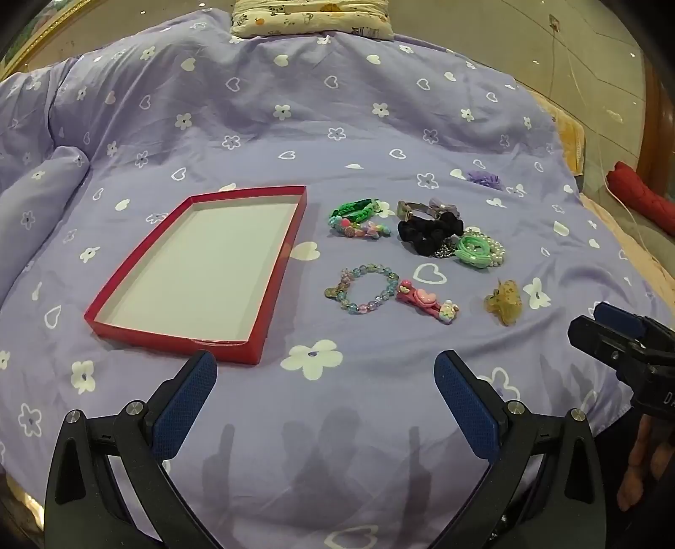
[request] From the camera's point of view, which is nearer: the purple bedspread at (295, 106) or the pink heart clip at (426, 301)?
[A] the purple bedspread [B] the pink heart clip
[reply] [B] the pink heart clip
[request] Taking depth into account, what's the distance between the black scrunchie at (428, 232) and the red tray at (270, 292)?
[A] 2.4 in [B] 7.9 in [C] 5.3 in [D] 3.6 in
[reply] [B] 7.9 in
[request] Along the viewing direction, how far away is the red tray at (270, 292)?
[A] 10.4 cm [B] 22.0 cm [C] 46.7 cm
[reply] [B] 22.0 cm
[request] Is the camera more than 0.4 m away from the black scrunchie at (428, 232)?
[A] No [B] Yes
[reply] [A] No
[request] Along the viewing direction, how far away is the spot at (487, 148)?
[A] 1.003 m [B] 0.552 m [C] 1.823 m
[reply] [B] 0.552 m
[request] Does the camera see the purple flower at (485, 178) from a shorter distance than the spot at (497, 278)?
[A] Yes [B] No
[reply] [B] No
